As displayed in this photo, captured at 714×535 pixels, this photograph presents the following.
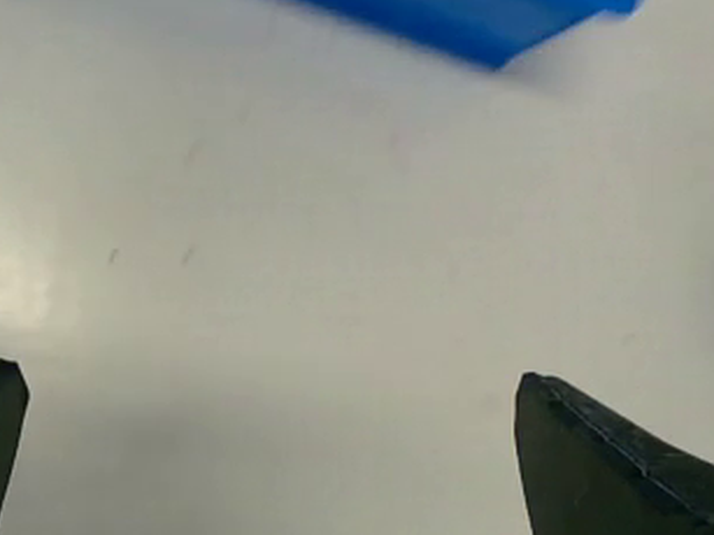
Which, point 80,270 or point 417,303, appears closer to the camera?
point 80,270

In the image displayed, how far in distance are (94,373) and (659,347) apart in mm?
256

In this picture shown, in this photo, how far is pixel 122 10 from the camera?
34.3cm

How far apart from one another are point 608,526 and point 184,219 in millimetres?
263

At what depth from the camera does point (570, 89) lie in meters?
0.422

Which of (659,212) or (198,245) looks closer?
(198,245)

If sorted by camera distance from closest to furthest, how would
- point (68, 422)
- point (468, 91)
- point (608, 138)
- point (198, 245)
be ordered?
1. point (68, 422)
2. point (198, 245)
3. point (468, 91)
4. point (608, 138)

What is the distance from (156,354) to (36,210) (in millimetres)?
69

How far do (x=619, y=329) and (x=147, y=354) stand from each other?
215mm

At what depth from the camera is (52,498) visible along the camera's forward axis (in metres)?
0.317

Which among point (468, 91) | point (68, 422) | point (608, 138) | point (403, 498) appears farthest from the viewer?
point (608, 138)

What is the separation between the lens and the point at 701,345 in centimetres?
44.0

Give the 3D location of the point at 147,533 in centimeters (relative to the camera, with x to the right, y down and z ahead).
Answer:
(-7.7, 9.8, 33.0)

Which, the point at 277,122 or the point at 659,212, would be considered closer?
the point at 277,122

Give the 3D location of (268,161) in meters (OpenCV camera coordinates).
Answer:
(-0.035, -0.042, 0.361)

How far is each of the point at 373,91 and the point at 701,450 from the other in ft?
0.745

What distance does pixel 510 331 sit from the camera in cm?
39.9

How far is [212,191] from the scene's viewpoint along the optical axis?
0.351 meters

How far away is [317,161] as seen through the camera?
369mm

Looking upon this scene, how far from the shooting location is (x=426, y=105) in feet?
1.285

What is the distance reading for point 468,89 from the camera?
40.0 centimetres

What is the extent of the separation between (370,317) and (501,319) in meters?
0.061

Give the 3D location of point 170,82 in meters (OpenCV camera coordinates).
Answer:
(-0.072, -0.071, 0.348)
